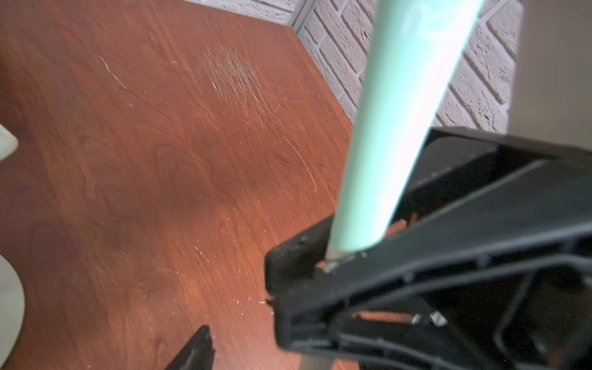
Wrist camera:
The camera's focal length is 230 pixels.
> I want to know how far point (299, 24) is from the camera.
About 68.9 centimeters from the camera.
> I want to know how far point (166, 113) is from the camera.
About 32.1 centimeters from the camera.
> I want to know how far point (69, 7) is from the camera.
About 31.6 centimeters from the camera.
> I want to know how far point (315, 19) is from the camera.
About 66.5 centimeters from the camera.
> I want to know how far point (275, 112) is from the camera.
About 45.0 centimeters from the camera.
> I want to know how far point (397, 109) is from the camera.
About 4.1 centimeters from the camera.
